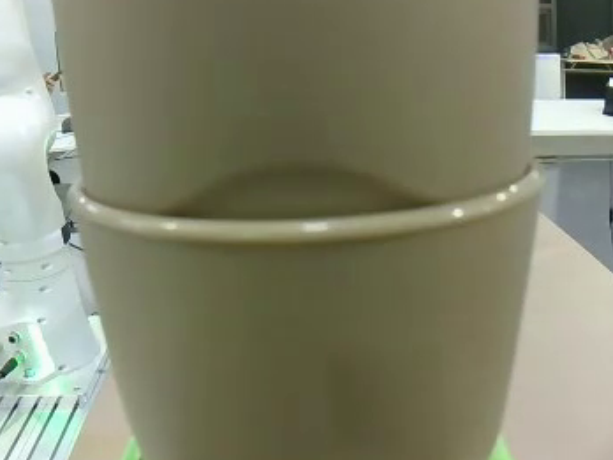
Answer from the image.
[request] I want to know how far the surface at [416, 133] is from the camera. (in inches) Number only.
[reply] 2.5
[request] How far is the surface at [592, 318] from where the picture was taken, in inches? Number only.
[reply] 25.5
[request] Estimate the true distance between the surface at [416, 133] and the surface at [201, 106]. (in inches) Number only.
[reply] 0.9
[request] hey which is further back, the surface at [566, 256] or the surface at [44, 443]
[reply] surface at [566, 256]
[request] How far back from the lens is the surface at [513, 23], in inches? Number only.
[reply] 2.7
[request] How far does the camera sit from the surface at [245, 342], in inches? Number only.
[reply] 2.8
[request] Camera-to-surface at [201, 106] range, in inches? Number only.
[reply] 2.5
